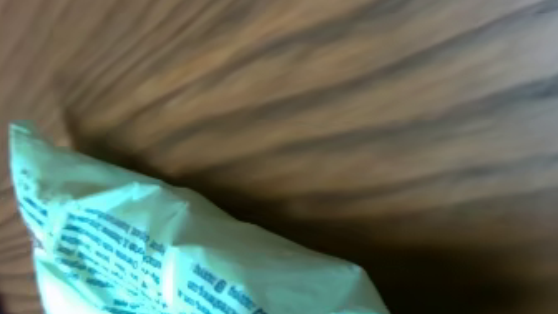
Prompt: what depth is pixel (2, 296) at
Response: ~238 mm

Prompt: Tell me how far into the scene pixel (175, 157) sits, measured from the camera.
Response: ~123 mm

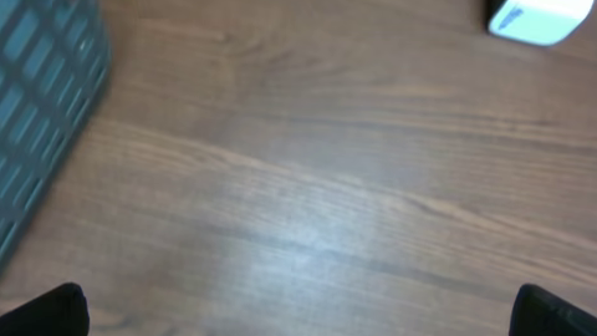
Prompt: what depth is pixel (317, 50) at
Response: ~428 mm

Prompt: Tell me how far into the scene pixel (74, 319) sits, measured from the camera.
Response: ~90 mm

